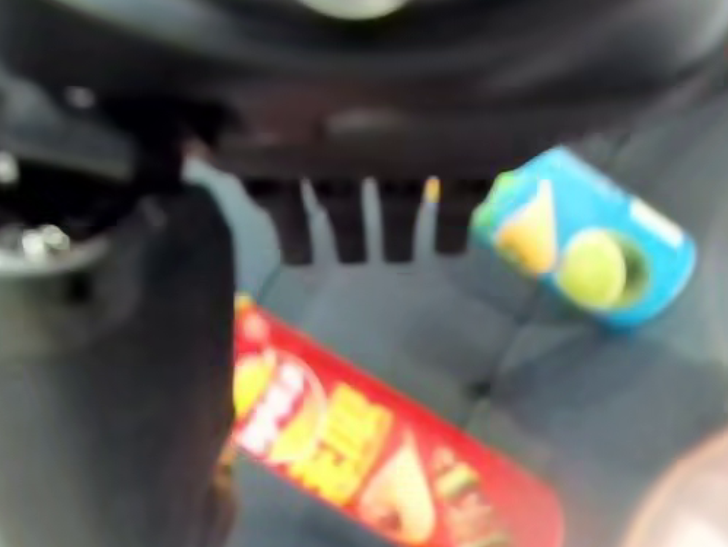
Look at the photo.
Pixel <238, 438> appears at a camera distance of 197mm.
Pixel <444, 234> appears at a camera distance of 117mm.
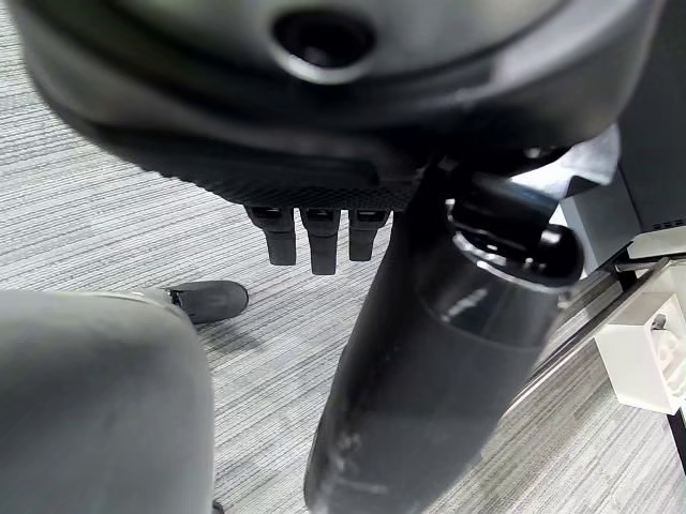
Pixel <236, 215> appears at a camera distance of 591mm.
Pixel <619, 104> appears at a camera distance of 46mm.
